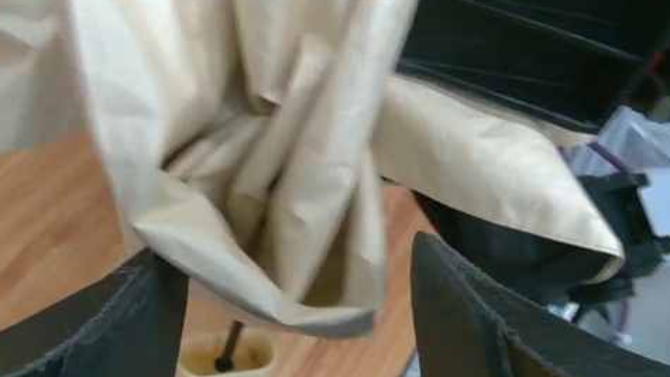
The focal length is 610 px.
Horizontal alignment with the fabric at [154, 52] requires moving which way, left or right? left
Determine if the end effector, advanced 0.027 metres along its pointing direction, would still be short of the fabric at [154, 52]. nope
